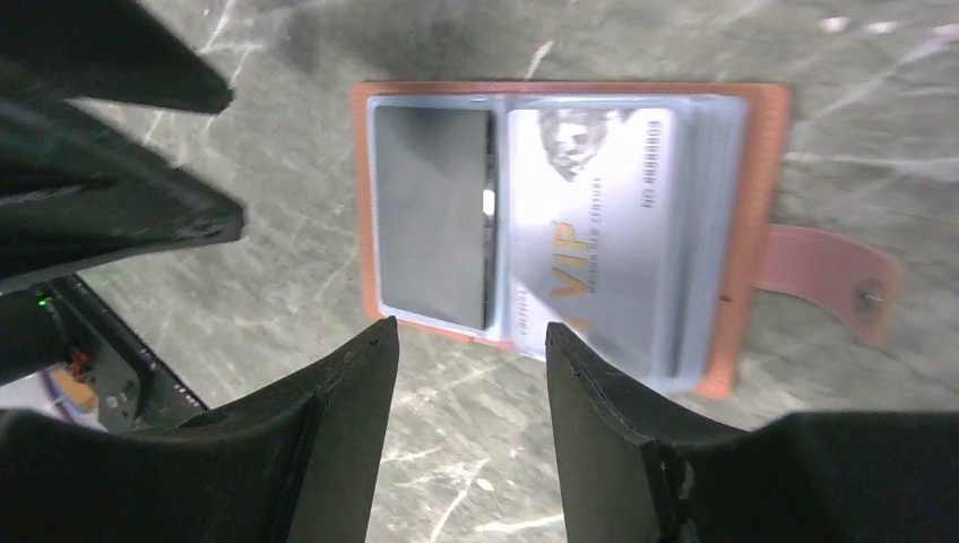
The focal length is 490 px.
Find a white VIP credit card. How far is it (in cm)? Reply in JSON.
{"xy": [594, 279], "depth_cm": 16.2}
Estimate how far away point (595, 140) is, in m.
0.148
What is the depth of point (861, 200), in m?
0.141
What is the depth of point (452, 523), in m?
0.263
